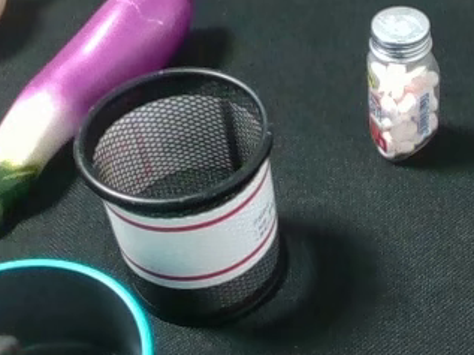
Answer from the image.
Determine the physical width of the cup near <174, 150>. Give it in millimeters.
I'd estimate 76 mm.
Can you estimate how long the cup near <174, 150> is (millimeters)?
115 mm.
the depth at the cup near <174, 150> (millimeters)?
I'd estimate 437 mm.
